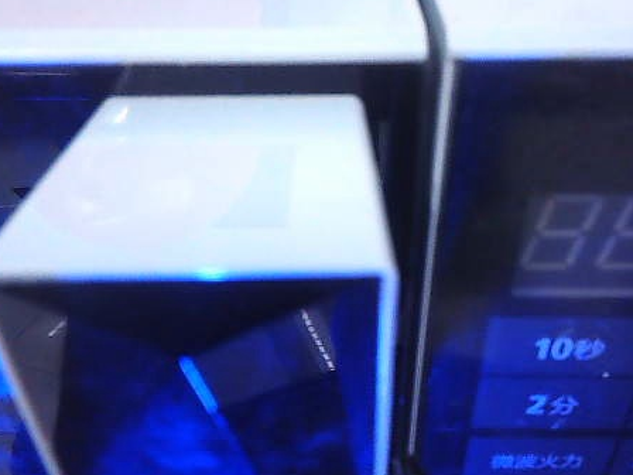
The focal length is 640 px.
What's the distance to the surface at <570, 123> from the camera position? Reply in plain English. Maybe 79mm.
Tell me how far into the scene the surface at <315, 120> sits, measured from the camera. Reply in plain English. The depth is 68mm.
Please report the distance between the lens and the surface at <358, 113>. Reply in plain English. I'd say 70mm.
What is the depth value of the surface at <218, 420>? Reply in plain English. Roughly 61mm.
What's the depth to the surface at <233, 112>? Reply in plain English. 71mm from the camera.
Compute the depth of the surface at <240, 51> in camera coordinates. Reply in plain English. Depth: 74mm.
